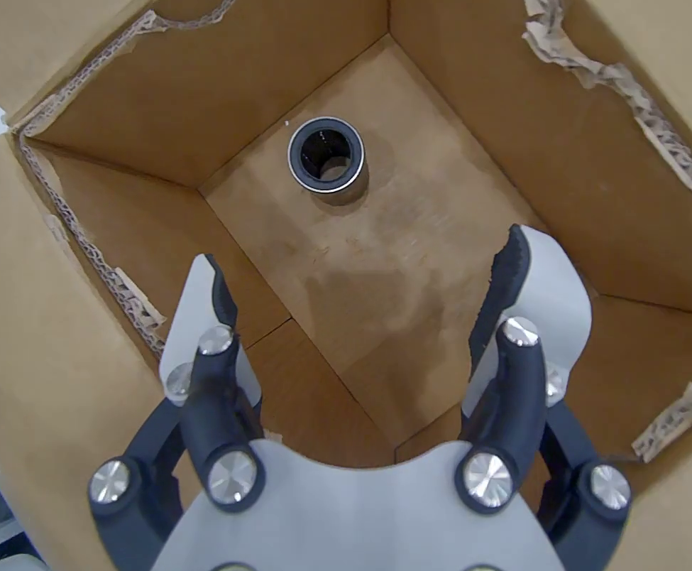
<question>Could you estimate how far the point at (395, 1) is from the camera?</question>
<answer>Estimated at 8.5 inches.</answer>
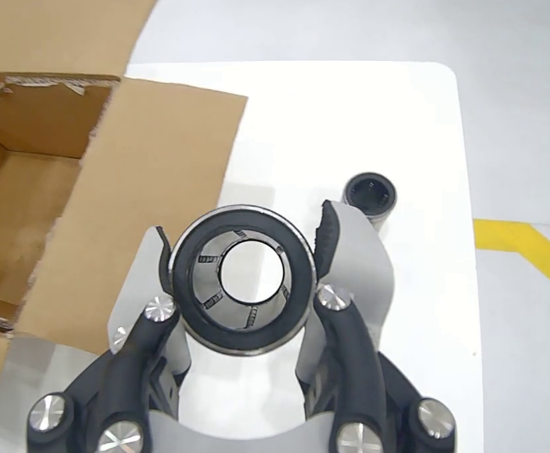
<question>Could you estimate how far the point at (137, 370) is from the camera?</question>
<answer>Estimated at 2.8 inches.</answer>
